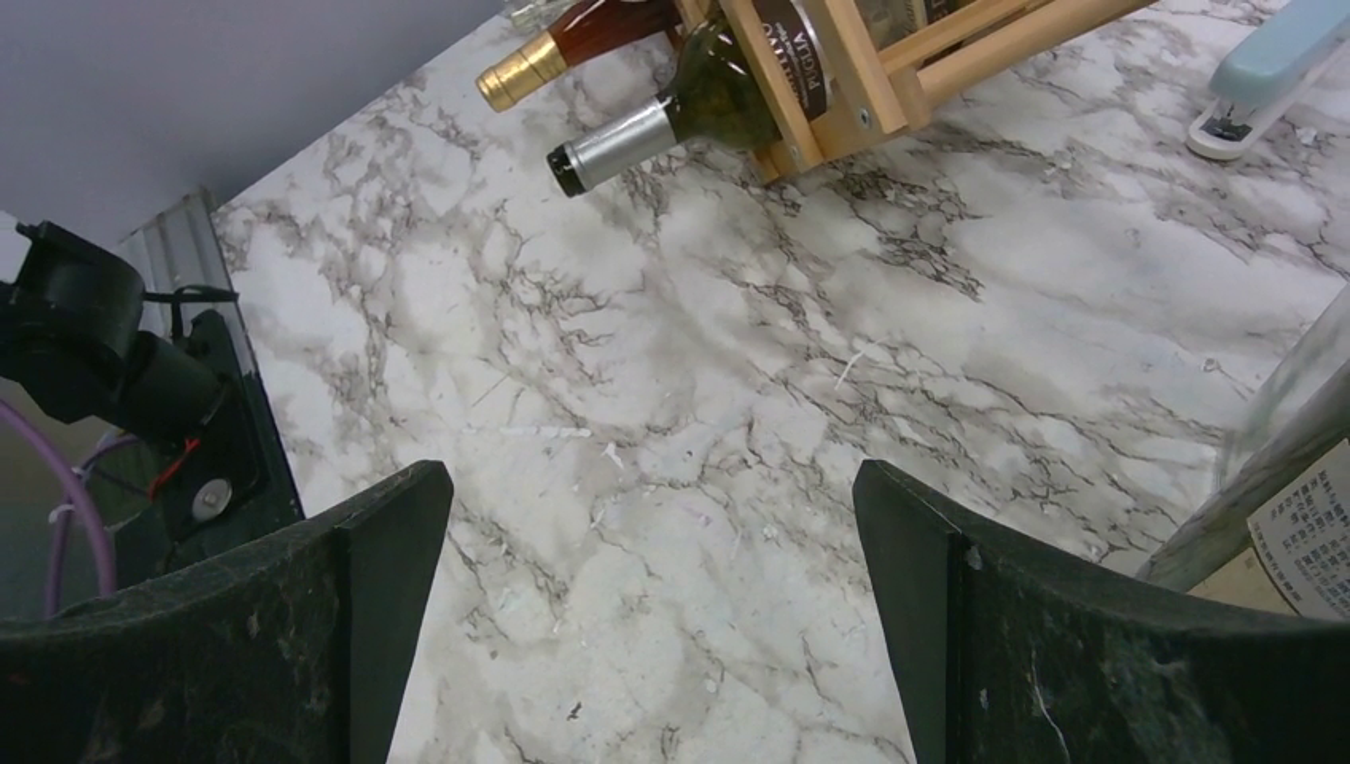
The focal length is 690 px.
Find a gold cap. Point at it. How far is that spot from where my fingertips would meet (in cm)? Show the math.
Where the fingertips would meet: pixel (654, 474), depth: about 14.9 cm
Gold cap: pixel (532, 67), depth: about 47.5 cm
Ahead = object depth - fingertip depth = 47.5 - 14.9 = 32.6 cm
Right of the fingertips: about -9.6 cm
Down from the fingertips: about -23.9 cm
Total distance = sqrt(ahead^2 + right^2 + down^2) = sqrt(32.6^2 + (-9.6)^2 + (-23.9)^2) = 41.5 cm
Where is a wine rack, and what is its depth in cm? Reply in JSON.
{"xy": [897, 80], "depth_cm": 22.0}
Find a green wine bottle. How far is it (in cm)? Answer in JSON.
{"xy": [710, 107], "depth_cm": 36.5}
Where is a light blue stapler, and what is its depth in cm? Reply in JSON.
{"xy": [1277, 62], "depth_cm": 31.9}
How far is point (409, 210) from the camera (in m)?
0.54
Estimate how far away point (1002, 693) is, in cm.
8.3
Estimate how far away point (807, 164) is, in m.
0.33
